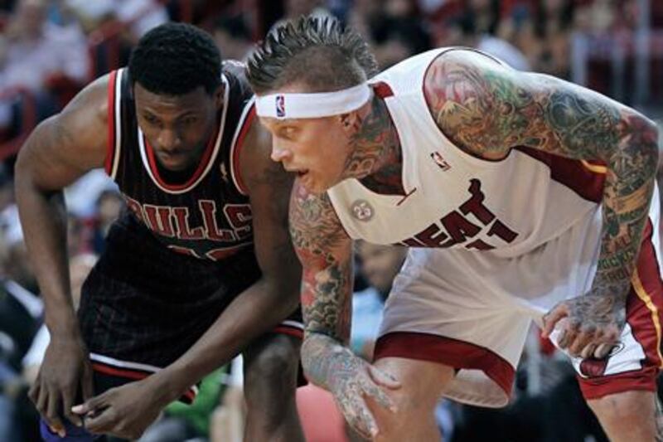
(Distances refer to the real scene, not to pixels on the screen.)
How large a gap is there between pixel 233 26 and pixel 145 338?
48.9 ft

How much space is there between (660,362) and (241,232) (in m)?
1.87

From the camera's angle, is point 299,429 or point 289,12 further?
point 289,12

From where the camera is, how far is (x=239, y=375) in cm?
1630

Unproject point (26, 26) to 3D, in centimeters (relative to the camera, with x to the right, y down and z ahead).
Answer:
(-255, -162, 2702)

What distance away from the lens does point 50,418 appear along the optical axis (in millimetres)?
11773

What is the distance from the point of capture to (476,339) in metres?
11.5

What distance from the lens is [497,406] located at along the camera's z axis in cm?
1216

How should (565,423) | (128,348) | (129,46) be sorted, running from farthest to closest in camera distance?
(129,46), (565,423), (128,348)

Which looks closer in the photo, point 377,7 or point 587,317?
point 587,317

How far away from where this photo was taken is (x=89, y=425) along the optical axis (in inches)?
449

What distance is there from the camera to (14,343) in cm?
1784

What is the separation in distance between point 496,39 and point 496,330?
1483 centimetres

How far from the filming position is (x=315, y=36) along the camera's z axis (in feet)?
32.4

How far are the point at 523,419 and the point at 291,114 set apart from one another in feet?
22.5

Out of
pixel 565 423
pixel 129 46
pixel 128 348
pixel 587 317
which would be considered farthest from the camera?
pixel 129 46

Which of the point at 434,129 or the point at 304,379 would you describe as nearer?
the point at 434,129

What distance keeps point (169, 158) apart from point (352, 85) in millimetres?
1045

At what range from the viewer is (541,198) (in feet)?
35.1

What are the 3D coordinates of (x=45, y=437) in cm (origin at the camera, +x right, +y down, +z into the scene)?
(-109, 83, 1235)

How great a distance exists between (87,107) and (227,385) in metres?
5.04

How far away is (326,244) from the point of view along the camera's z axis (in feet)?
35.0

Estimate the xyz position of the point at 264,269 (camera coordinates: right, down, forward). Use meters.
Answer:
(-0.23, 0.17, 11.27)
